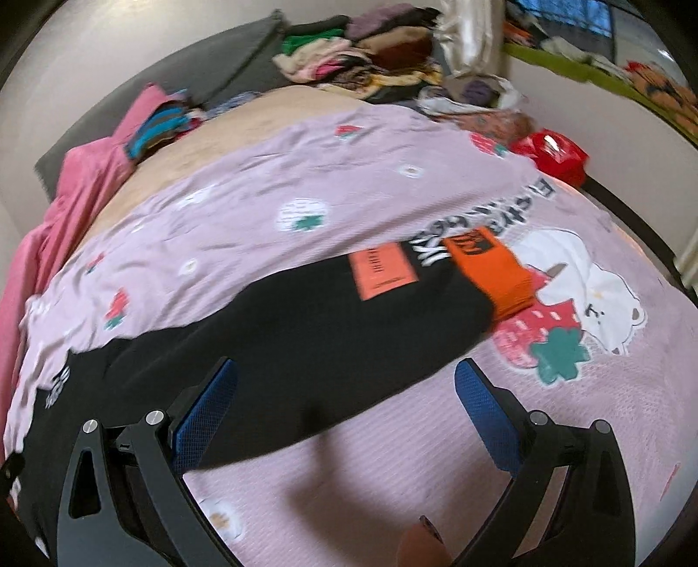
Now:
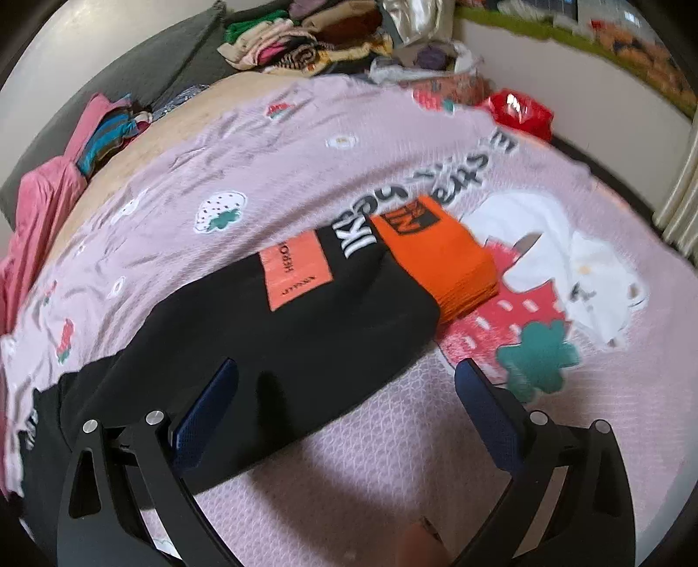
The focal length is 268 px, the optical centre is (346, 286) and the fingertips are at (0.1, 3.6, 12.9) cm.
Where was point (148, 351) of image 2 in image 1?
[234, 324]
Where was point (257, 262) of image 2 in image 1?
[348, 261]
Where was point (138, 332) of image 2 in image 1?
[223, 307]
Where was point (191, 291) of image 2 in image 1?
[285, 277]
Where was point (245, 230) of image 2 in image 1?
[333, 235]
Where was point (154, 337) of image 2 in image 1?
[240, 312]
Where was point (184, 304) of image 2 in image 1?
[277, 287]
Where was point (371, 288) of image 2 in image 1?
[445, 290]
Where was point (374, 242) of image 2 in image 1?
[448, 257]
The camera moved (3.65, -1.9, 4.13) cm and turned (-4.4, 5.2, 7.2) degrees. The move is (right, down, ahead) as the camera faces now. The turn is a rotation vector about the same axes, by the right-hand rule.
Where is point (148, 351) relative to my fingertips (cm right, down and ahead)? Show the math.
Same point in image 1: (234, 324)
Lens distortion: too large to triangulate
Depth by eye: about 13.8 cm
Right of the camera: about -13.1 cm
Down from the camera: about 4.3 cm
Offset = (right, down, depth) - fingertips = (-13.1, 4.3, 13.8) - (0.1, 3.6, 12.9) = (-13.2, 0.7, 0.9) cm
Would closing now pinch that exact spot? no
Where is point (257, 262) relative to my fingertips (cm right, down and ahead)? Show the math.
Same point in image 1: (348, 261)
Lens distortion: small
Corrected for the turn = (348, 261) rotated by (4.4, -5.2, -7.2) degrees = (319, 241)
Parallax in x = 319 - 257 = 62 px
Pixels from centre = 319 - 346 = -27 px
Depth = (focal length * move right - pixels from centre * move ahead) / parallax = (268 * 3.65 - (-27) * 4.13) / 62 = (978.2 - (-111.51)) / 62 = 1089.71 / 62 = 17.6 cm
Right of the camera: about -6.1 cm
Down from the camera: about -1.7 cm
Offset = (right, down, depth) - fingertips = (-6.1, -1.7, 17.6) - (0.1, 3.6, 12.9) = (-6.2, -5.3, 4.7) cm
Would closing now pinch that exact spot? no
